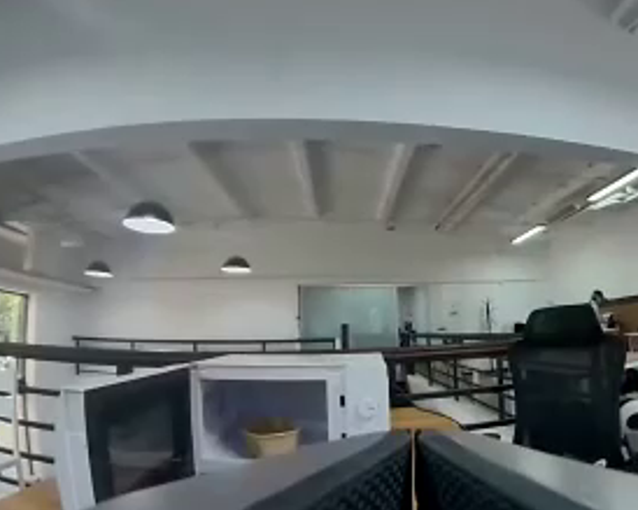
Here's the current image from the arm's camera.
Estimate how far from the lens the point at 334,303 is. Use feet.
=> Depth: 17.6ft.
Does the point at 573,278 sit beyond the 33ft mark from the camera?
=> no
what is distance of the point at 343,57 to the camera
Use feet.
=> Maybe 6.0ft.
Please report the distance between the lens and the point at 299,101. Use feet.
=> Its depth is about 5.9ft.
